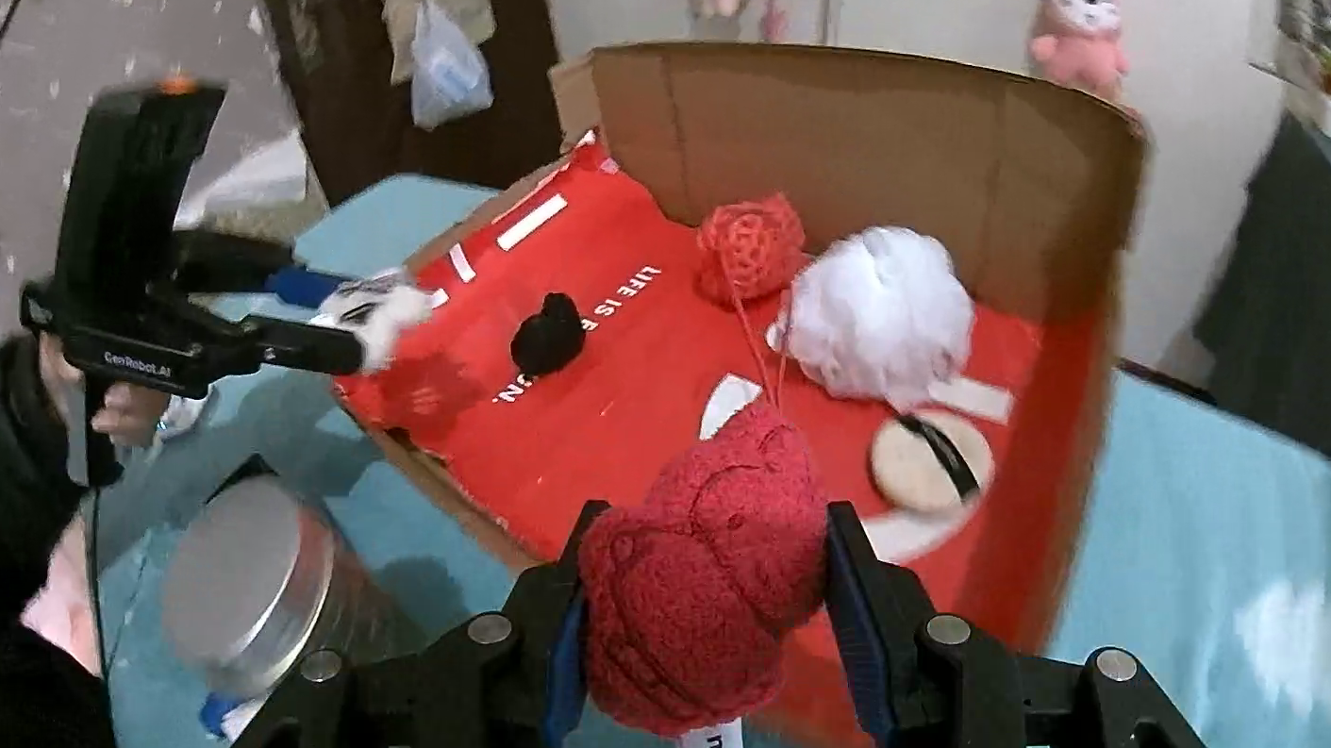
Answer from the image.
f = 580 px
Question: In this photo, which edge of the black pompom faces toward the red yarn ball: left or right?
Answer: right

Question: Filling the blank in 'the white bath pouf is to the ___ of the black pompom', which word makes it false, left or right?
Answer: left

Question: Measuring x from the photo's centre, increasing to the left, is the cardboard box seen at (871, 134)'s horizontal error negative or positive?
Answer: negative

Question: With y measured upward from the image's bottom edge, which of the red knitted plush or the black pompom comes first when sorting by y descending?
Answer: the black pompom

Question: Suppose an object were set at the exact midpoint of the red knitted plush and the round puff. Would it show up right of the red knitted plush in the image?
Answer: yes

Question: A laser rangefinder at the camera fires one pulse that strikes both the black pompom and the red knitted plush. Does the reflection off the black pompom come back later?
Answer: yes

